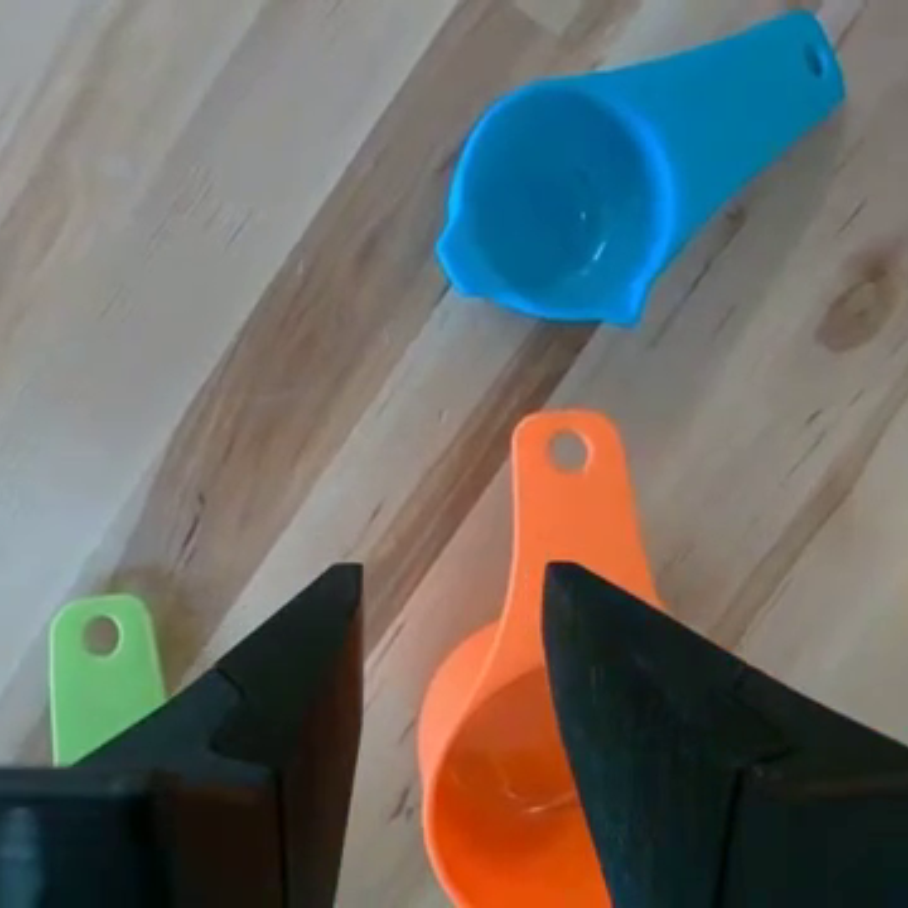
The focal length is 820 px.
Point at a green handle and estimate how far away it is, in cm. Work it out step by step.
Position in the image: (107, 682)
Endpoints: (51, 684), (159, 673)
Apparent span = √((159 − 51)² + (684 − 673)²) = 109 px
Physical span ≈ 3.0 cm
Distance = focal length × physical span ÷ apparent span = 820 × 3.0 ÷ 109 = 22.6 cm
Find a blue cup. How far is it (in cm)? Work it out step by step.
Position in the image: (611, 155)
Endpoints: (557, 78), (706, 218)
Apparent span = √((706 − 557)² + (218 − 78)²) = 204 px
Physical span ≈ 5.4 cm
Distance = focal length × physical span ÷ apparent span = 820 × 5.4 ÷ 204 = 21.7 cm
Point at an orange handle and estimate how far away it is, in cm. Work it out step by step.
Position in the image: (576, 528)
Endpoints: (515, 547), (647, 566)
Apparent span = √((647 − 515)² + (566 − 547)²) = 133 px
Physical span ≈ 3.4 cm
Distance = focal length × physical span ÷ apparent span = 820 × 3.4 ÷ 133 = 21.0 cm
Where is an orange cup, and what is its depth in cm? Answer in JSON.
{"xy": [503, 820], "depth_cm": 22.7}
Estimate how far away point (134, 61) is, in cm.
22.8
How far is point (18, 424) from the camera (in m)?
0.24
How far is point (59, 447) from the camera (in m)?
0.24
